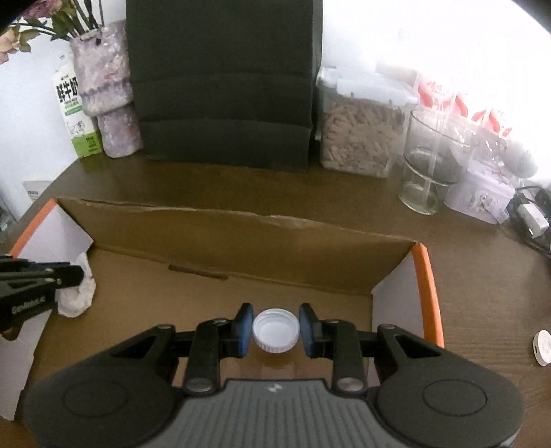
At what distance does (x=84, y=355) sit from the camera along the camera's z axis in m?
0.160

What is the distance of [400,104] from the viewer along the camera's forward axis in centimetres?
22.5

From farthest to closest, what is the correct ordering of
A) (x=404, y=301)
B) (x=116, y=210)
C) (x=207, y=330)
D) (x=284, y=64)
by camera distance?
(x=284, y=64) → (x=116, y=210) → (x=404, y=301) → (x=207, y=330)

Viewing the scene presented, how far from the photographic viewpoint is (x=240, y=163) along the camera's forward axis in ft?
1.091

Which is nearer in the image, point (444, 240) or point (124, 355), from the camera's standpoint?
point (124, 355)

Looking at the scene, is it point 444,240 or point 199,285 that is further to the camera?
point 444,240

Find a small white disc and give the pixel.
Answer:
[544, 346]

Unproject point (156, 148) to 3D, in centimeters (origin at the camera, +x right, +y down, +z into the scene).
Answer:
(-18.3, -15.5, 34.3)

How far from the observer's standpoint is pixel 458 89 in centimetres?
23.0

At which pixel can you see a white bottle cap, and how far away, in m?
(276, 330), 0.138 m

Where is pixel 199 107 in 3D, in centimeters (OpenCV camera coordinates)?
(-9.8, -18.2, 28.4)

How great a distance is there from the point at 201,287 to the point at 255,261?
0.053m

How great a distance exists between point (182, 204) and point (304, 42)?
0.229m

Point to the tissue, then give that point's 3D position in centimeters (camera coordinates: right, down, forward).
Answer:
(78, 296), at (-17.8, 4.3, 17.7)

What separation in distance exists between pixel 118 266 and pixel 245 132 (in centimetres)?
21.6

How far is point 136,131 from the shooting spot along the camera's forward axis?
0.359 m

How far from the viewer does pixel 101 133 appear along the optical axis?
350mm

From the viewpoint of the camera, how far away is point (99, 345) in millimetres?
167

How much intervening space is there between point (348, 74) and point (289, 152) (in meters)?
0.133

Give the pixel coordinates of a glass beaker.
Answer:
(430, 165)

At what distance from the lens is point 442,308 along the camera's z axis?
19.4cm
